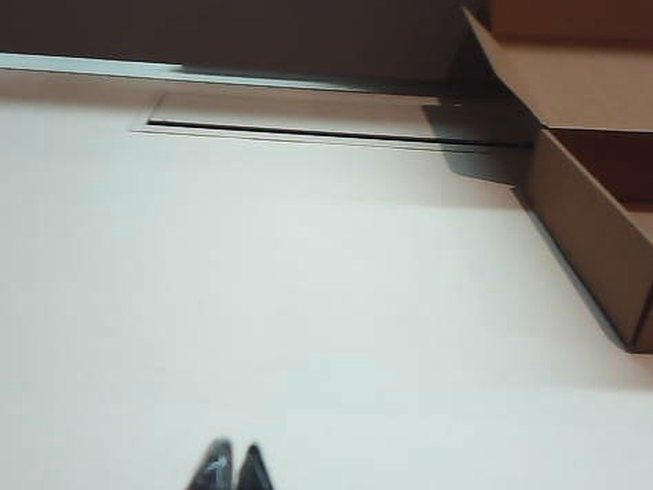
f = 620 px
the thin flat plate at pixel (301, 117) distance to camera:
63.4 cm.
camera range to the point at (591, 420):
31.9 cm.
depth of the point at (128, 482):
26.7 cm.
